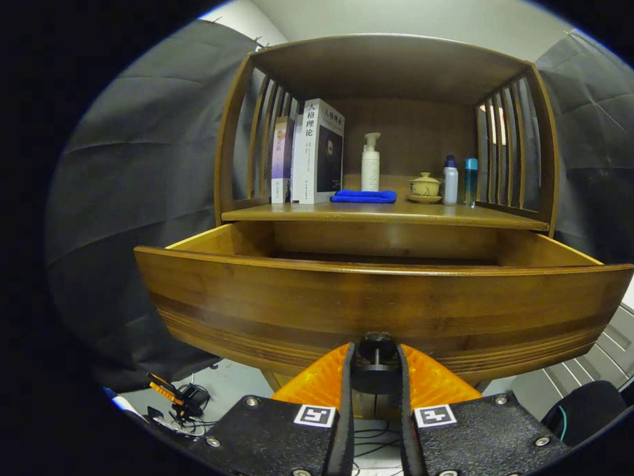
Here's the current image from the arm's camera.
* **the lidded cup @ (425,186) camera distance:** 47 cm
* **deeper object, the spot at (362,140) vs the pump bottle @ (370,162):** the spot at (362,140)
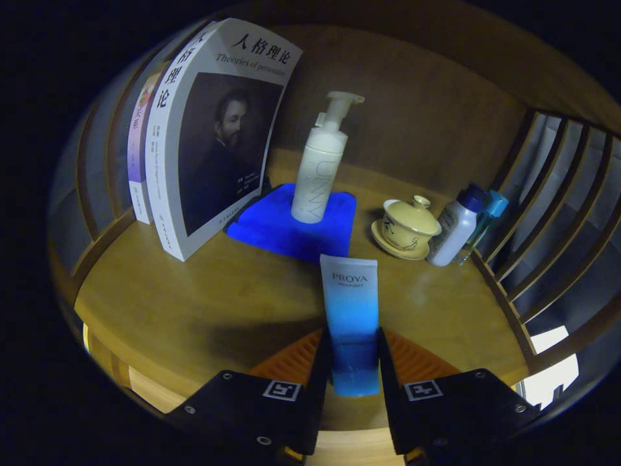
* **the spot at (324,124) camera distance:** 19 cm
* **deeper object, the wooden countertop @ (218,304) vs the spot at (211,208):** the spot at (211,208)
